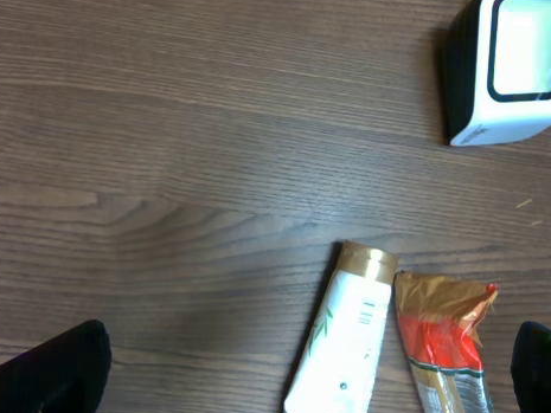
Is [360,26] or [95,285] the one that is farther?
[360,26]

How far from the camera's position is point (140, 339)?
32.7cm

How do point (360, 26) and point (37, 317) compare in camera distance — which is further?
point (360, 26)

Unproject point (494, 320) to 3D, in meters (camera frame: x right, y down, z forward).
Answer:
(0.210, 0.109, 0.350)

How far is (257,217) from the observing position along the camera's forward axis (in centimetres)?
34.3

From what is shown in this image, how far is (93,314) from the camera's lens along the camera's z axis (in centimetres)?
32.6

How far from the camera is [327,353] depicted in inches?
11.70

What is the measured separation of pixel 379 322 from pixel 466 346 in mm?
75

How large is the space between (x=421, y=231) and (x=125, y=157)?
0.897 feet

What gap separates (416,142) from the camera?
1.181 feet

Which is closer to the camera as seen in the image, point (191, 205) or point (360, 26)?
point (191, 205)

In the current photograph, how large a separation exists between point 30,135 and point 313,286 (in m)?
0.271

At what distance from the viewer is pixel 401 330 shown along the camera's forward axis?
332 mm

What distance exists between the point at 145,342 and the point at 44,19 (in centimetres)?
28.9

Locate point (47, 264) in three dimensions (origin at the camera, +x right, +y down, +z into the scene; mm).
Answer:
(-184, 47, 327)

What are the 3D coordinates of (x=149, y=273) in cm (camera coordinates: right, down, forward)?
(-10.5, 5.7, 33.2)

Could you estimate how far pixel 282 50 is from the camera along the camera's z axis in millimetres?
358

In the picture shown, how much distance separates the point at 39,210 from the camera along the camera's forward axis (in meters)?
0.330

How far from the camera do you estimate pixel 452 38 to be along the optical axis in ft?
1.113

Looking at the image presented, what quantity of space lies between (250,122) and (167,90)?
3.04 inches

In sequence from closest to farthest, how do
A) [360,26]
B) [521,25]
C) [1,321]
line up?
[521,25], [1,321], [360,26]

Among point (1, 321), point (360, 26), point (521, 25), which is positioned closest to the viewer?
point (521, 25)

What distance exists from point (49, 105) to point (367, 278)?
0.991 feet
